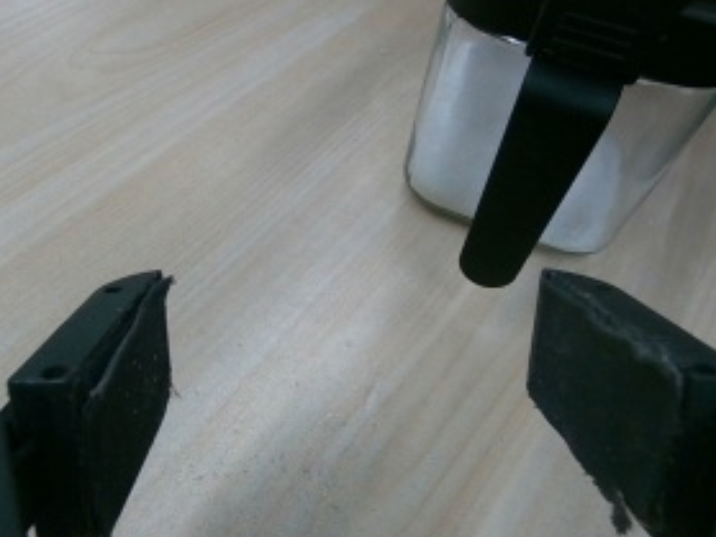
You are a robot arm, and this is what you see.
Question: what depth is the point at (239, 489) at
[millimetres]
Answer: 135mm.

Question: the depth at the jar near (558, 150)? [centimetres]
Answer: 12.1cm.

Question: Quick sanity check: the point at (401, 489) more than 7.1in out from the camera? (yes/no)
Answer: No.

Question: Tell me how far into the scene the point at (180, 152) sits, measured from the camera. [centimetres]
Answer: 19.9cm.

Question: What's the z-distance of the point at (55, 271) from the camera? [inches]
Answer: 6.4in.

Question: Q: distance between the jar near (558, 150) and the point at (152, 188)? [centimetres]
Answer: 13.1cm.

